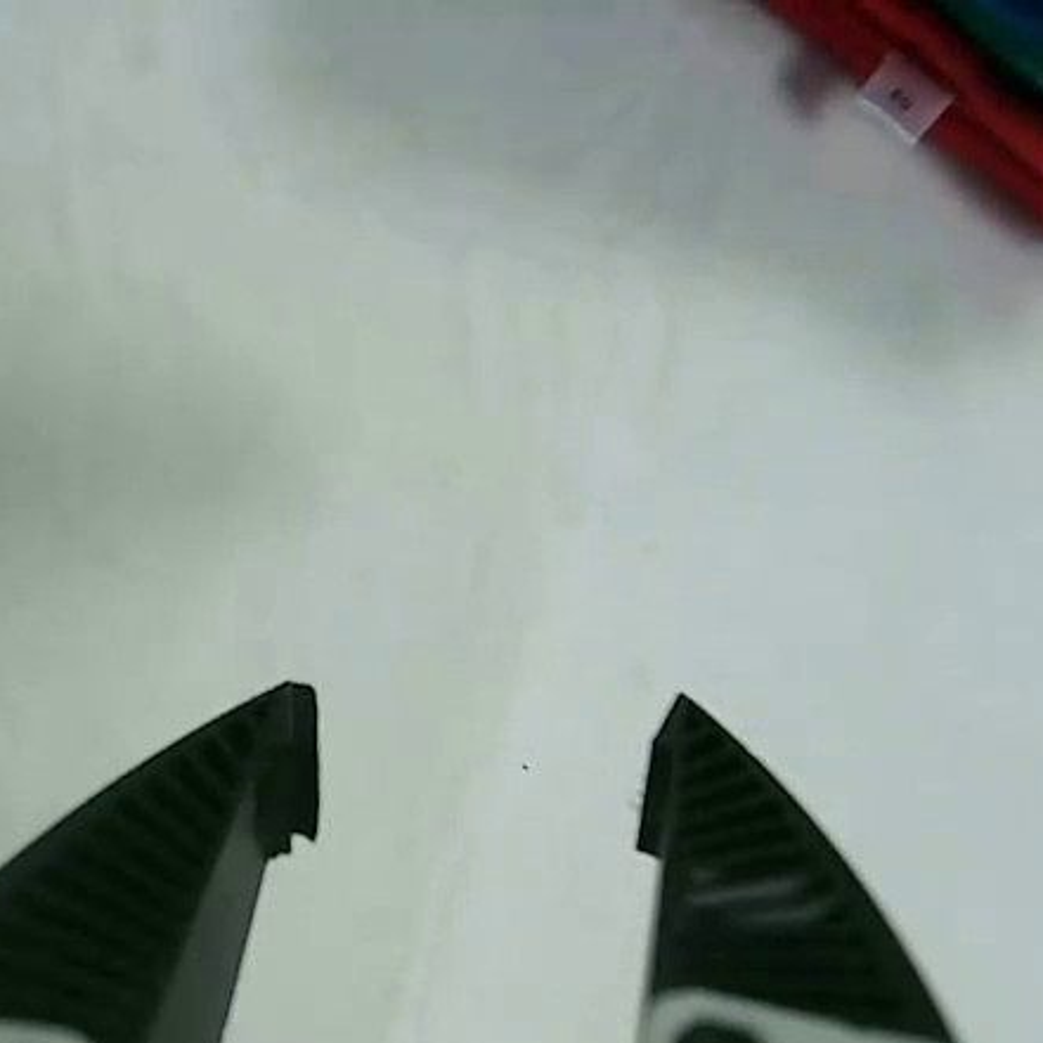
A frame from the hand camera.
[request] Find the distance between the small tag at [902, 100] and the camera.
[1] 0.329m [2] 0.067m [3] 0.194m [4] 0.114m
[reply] 3
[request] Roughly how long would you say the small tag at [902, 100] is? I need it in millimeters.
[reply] 14mm.
